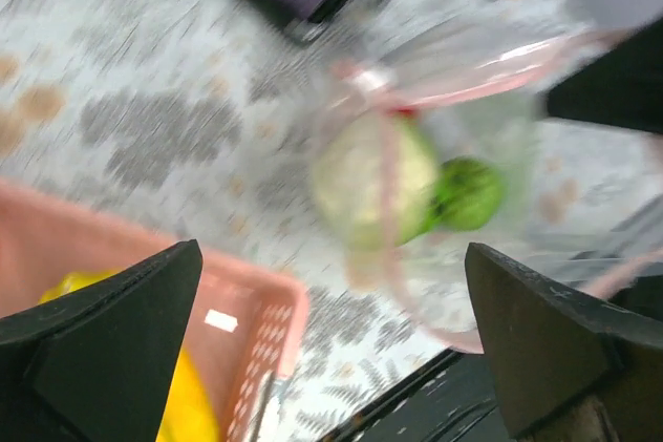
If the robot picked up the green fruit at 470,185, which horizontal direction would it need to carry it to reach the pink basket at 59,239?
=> Left
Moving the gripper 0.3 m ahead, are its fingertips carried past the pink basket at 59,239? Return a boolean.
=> True
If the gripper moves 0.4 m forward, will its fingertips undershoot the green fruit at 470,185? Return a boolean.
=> False
